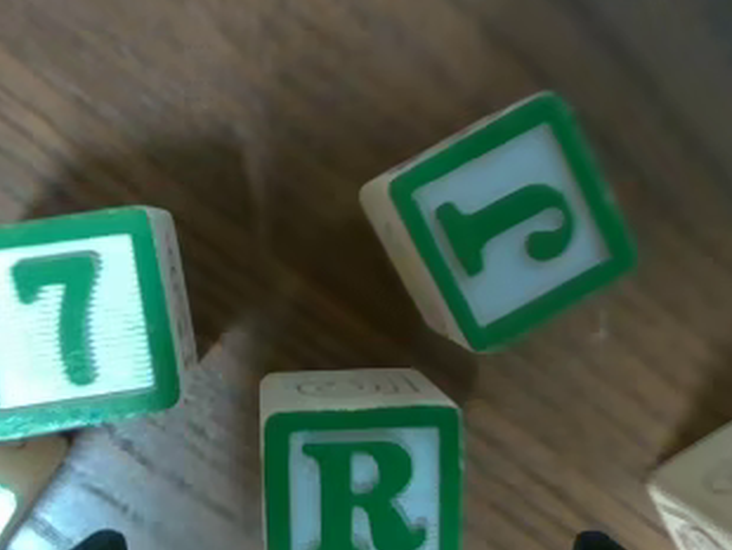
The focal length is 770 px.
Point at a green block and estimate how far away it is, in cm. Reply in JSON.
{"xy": [494, 218], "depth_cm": 11.3}
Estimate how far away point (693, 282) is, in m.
0.150
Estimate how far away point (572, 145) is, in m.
0.114
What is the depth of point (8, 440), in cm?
12.1
